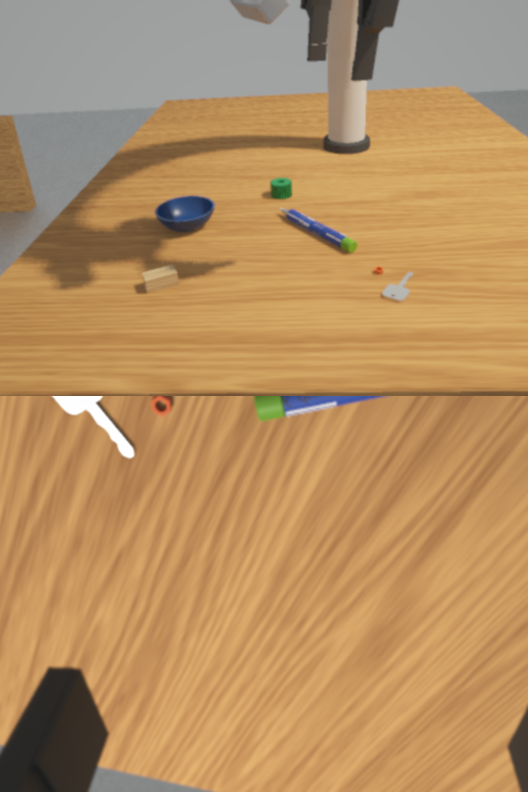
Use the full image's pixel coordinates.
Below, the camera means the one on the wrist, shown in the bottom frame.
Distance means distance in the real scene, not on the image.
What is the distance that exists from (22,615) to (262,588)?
172mm

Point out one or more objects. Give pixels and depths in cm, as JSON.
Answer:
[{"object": "nut", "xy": [158, 409], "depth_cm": 28.3}]

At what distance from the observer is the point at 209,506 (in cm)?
32.4

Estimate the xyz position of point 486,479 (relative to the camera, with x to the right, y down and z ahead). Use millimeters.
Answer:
(139, -71, 310)

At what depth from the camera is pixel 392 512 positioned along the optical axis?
1.066 feet

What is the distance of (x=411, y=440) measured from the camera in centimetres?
29.5

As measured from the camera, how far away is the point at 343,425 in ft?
0.952

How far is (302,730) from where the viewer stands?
467mm

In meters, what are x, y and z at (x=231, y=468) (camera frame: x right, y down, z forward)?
(-0.018, -0.075, 0.308)

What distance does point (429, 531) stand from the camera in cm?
33.4

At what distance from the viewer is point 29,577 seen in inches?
14.15

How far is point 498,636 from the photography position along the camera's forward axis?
0.394 metres
